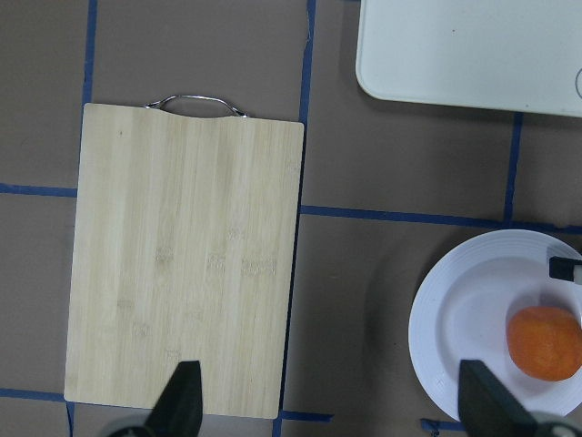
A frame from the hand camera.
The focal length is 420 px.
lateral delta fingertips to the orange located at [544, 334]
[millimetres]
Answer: Right 244 mm.
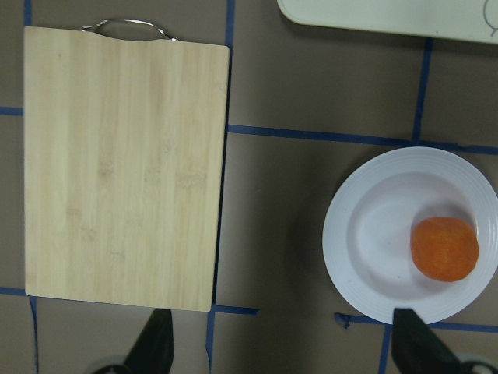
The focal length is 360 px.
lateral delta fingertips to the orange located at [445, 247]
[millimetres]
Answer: Right 212 mm.
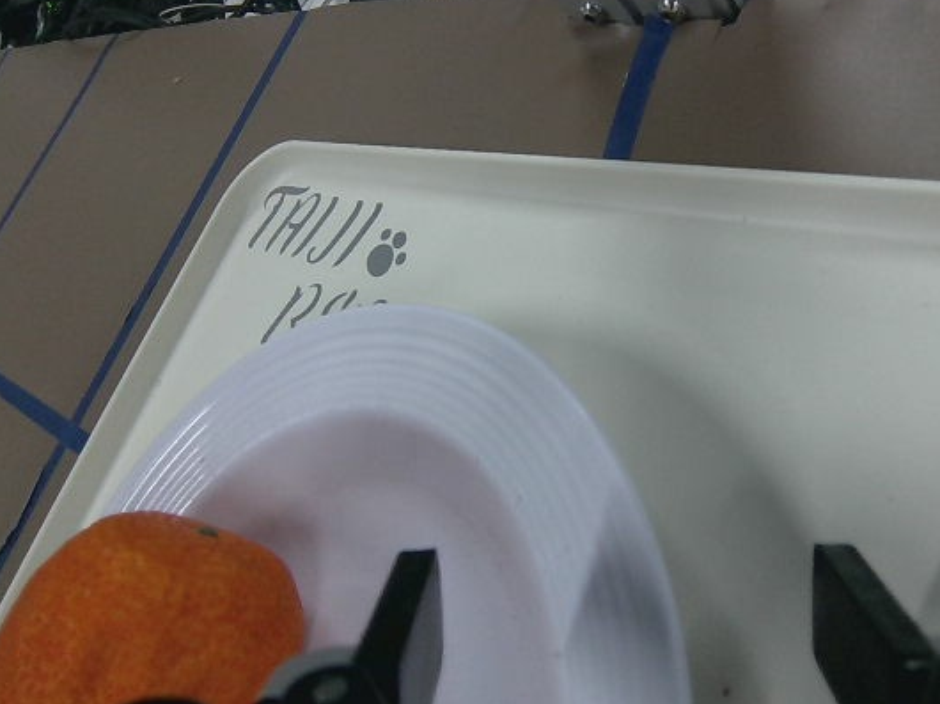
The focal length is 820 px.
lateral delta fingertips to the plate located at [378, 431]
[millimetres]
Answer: Left 62 mm.
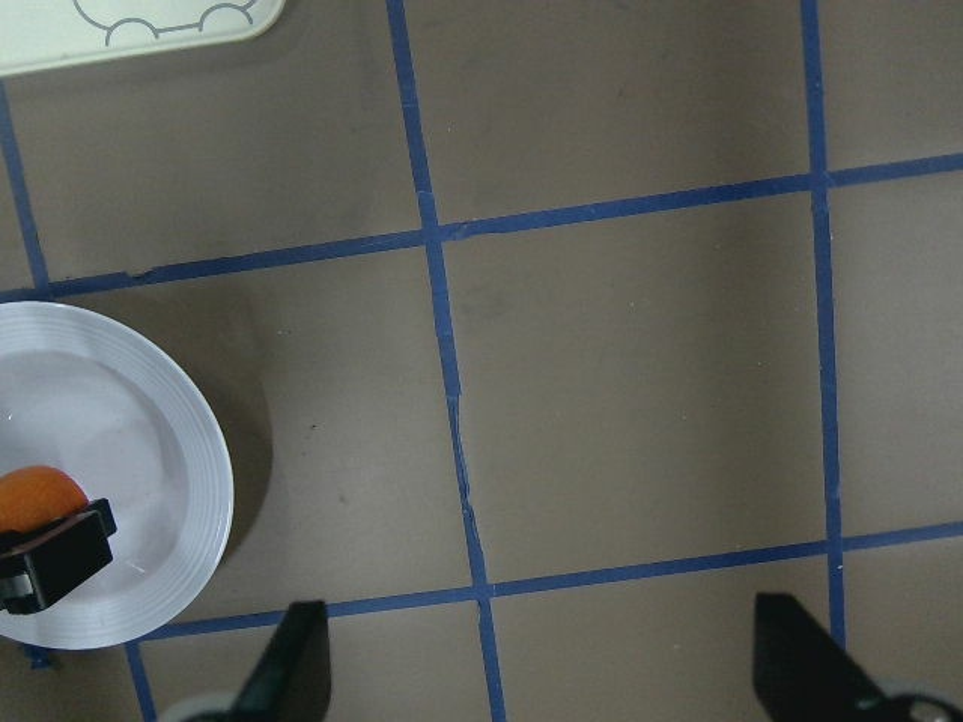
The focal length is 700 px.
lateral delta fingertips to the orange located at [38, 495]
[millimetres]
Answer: Left 248 mm.
